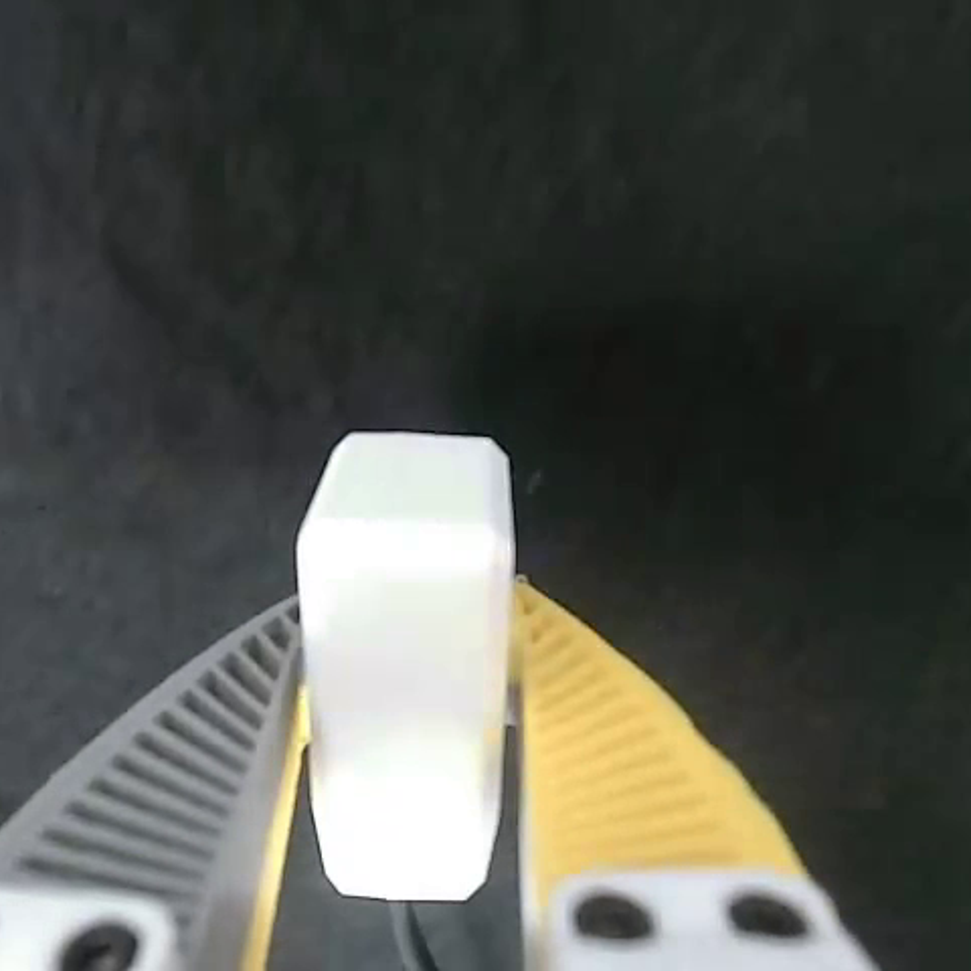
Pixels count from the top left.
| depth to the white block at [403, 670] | 10.2 centimeters |
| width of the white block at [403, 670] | 2.4 centimeters |
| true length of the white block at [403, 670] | 5.9 centimeters |
